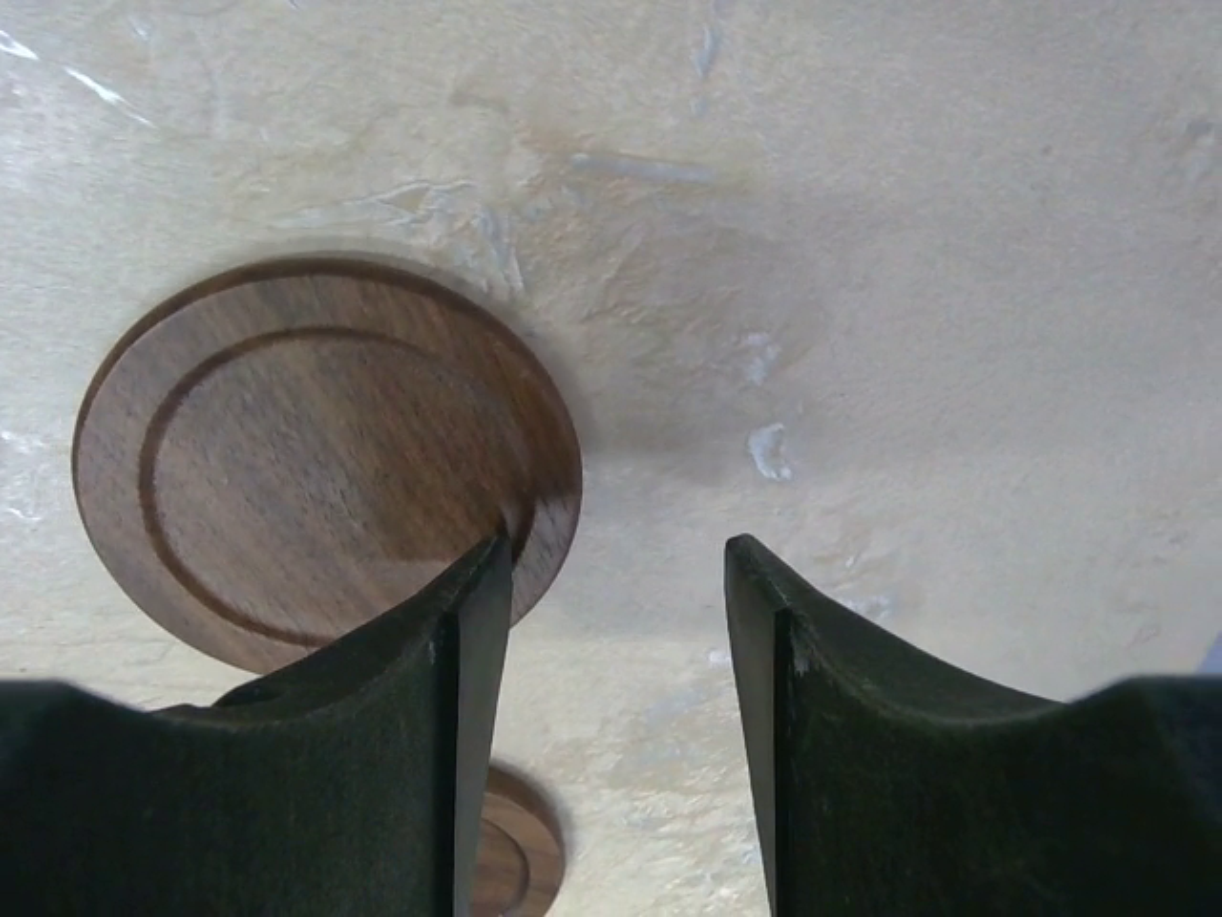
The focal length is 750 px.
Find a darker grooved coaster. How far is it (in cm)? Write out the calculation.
Location: (312, 428)
Edges: (78, 505), (563, 406)
Span in pixels = √((563 − 78)² + (505 − 406)²) = 495 px
Physical span ≈ 8.8 cm
Distance = focal length × physical span / span in pixels = 750 × 8.8 / 495 = 13.3 cm
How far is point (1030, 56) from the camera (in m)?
0.13
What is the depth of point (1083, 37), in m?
0.13
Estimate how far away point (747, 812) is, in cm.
22.2
